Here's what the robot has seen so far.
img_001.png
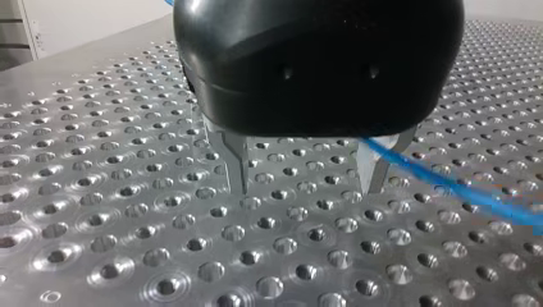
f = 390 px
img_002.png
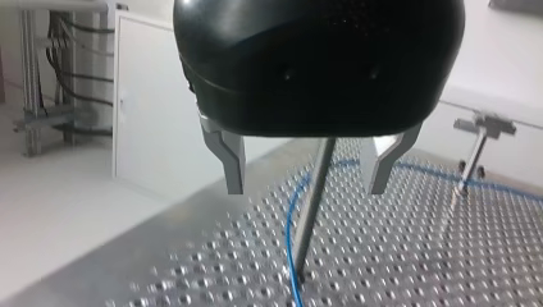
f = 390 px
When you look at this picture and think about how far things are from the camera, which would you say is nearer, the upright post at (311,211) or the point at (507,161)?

That's the upright post at (311,211).

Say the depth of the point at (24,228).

Maybe 1311 mm.

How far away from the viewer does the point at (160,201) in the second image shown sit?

1624 mm.

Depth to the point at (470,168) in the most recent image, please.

Its depth is about 523 mm.

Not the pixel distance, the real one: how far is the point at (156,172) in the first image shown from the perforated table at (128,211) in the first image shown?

Roughly 29 mm in a straight line.

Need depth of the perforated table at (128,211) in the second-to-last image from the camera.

Approximately 153 mm.

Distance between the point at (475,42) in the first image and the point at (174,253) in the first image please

About 439 mm, straight-line.

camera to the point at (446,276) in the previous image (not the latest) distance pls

Approximately 133 mm.

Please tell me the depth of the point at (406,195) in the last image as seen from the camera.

Estimated at 494 mm.

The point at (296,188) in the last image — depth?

Estimated at 445 mm.

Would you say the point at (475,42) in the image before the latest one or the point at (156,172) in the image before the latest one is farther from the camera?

The point at (475,42) in the image before the latest one.

